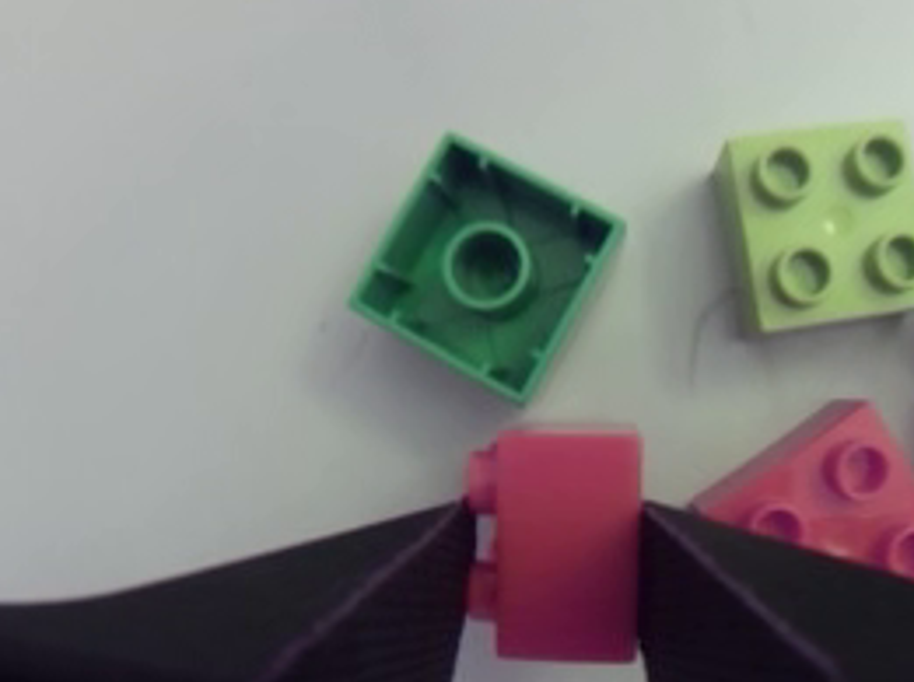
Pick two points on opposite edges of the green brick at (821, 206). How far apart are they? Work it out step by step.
Physical size ≈ 2.9 cm
Endpoints: (807, 131), (844, 317)
Apparent size = √((844 - 807)² + (317 - 131)²) = 190 px
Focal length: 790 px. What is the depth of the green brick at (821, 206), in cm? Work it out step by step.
Depth = focal length · physical size / apparent size = 790 · 2.9 / 190 = 12.1 cm
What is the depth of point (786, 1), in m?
0.142
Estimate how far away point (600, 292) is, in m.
0.138
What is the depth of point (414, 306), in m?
0.127
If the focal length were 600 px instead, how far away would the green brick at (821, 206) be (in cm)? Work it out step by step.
Depth = focal length · physical size / apparent size = 600 · 2.9 / 190 = 9.2 cm
